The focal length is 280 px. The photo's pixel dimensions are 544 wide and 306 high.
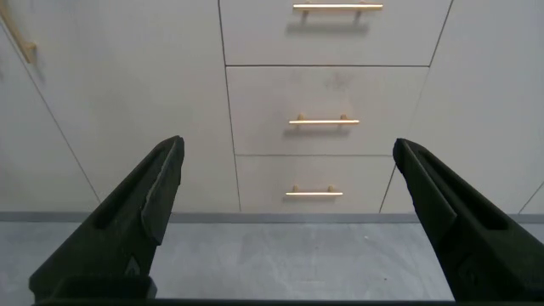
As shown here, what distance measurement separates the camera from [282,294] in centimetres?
70.9

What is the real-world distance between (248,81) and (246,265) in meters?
0.49

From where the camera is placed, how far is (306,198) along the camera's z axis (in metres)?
0.83

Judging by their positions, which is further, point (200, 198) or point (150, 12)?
point (200, 198)

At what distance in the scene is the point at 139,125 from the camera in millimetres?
654

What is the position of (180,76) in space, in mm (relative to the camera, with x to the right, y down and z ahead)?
(-186, -156, 573)

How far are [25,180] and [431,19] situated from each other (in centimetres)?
106.3

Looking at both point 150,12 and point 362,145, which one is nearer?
point 150,12

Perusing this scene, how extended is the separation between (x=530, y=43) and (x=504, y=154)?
0.29 metres

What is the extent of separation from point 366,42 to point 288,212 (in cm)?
54.2

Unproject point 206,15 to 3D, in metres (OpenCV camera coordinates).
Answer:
(-0.115, -0.244, 0.499)

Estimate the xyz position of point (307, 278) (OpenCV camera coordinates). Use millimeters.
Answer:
(96, 336, 735)

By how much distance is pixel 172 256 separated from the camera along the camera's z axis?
78.7 centimetres

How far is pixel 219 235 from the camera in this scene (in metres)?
0.83

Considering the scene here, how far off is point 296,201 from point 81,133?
59.6 centimetres

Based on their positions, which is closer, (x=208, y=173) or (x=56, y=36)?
(x=56, y=36)

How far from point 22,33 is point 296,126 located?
0.56 m

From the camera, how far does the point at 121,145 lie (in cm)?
69.5

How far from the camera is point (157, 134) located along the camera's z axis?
671mm

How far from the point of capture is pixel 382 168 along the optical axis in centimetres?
74.2

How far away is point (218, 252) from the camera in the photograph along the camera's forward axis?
0.80 m
